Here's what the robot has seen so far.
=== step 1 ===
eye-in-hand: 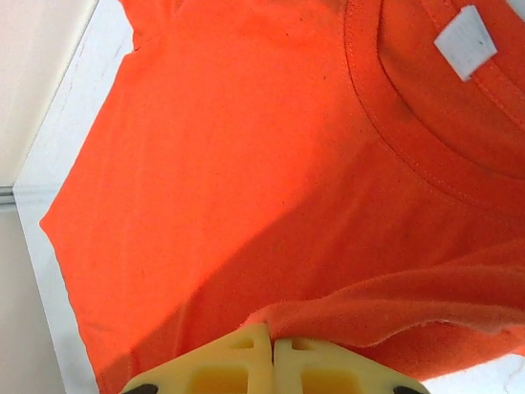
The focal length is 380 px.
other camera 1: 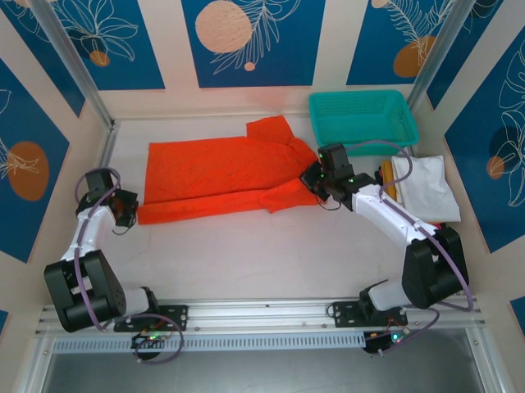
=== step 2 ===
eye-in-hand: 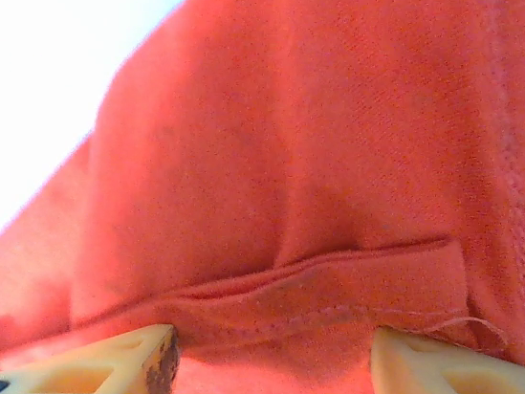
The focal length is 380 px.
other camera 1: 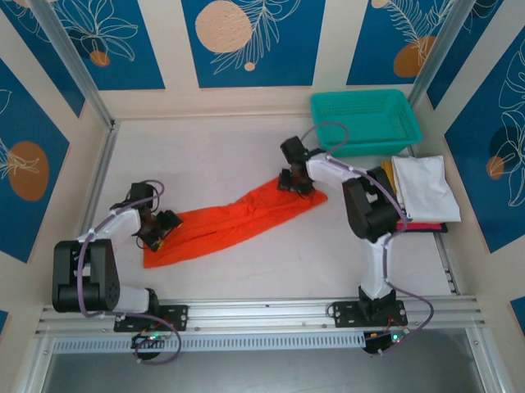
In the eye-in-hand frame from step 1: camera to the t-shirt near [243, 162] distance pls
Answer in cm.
Approximately 29.1 cm
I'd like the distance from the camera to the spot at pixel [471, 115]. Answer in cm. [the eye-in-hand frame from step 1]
Approximately 18.2 cm
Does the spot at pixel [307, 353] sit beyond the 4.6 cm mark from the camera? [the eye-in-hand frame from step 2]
Yep
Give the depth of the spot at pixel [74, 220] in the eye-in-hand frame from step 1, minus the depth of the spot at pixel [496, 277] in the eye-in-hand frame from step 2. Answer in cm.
44.9 cm
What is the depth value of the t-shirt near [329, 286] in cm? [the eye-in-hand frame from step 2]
Approximately 8.1 cm
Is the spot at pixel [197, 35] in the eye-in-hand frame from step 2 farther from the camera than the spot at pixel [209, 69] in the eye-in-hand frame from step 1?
Nope
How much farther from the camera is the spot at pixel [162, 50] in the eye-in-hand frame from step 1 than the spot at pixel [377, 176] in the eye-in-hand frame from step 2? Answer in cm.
27.1 cm
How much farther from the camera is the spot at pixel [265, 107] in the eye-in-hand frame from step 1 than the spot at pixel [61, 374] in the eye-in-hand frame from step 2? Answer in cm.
20.3 cm
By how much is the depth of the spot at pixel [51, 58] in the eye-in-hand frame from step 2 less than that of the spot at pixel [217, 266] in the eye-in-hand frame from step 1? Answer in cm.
22.1 cm
